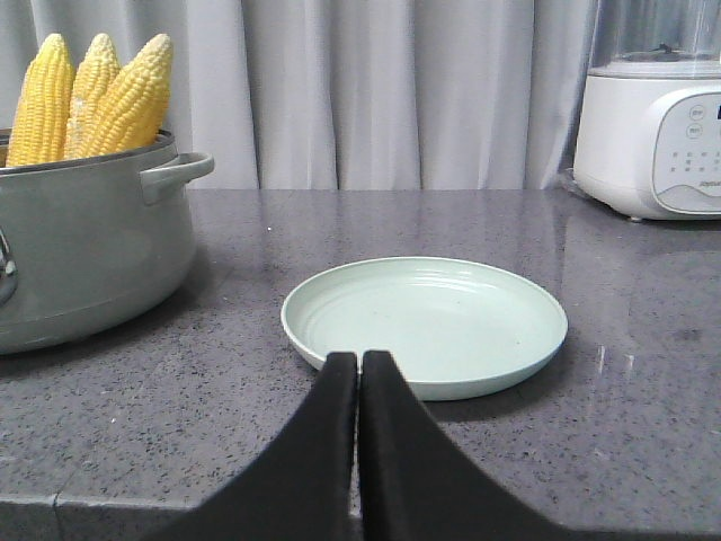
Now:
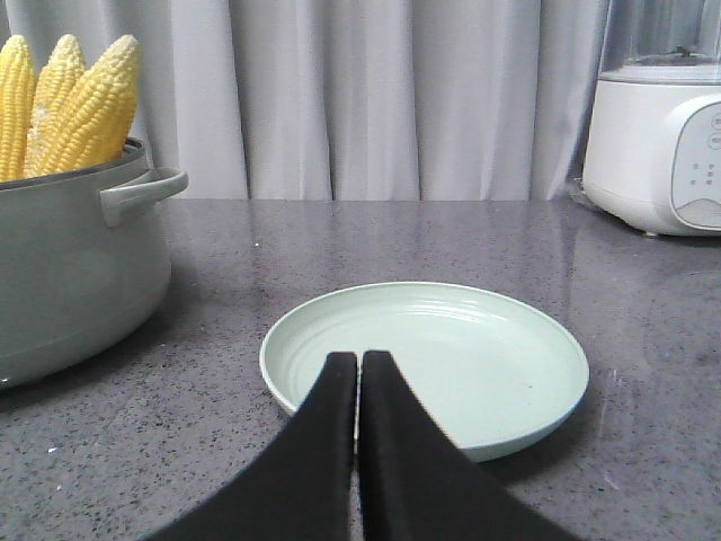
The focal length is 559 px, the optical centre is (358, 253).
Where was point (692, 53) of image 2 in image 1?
[674, 50]
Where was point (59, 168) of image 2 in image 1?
[101, 152]
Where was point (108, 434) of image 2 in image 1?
[151, 380]
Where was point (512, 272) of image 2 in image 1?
[505, 252]
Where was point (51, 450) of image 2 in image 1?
[102, 393]
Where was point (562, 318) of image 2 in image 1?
[549, 288]
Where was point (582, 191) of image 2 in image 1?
[574, 180]
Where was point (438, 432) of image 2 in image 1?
on the gripper
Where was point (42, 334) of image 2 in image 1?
[91, 295]
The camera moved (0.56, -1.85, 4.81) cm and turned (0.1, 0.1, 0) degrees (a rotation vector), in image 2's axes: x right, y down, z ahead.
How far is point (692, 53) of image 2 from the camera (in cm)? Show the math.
In image 1: (674, 50)
Lens distortion: small
Corrected for the turn = (674, 50) rotated by (-0.1, -0.1, 0) degrees = (673, 51)
Disparity in x = 673 − 692 = -19 px
Pixels from centre = 673 − 358 = 315 px
Depth = (focal length × move right − pixels from centre × move ahead) / disparity = (559 × 0.56 − 315 × 4.81) / (-19) = (313.04 − 1515.15) / (-19) = -1202.11 / (-19) = 63.3 cm
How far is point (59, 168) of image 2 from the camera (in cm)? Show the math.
In image 1: (101, 152)
Lens distortion: small
Corrected for the turn = (101, 152) rotated by (-0.1, -0.1, 0) degrees = (100, 153)
Disparity in x = 100 − 59 = 41 px
Pixels from centre = 100 − 358 = -258 px
Depth = (focal length × move right − pixels from centre × move ahead) / disparity = (559 × 0.56 − (-258) × 4.81) / 41 = (313.04 − (-1240.98)) / 41 = 1554.02 / 41 = 37.9 cm
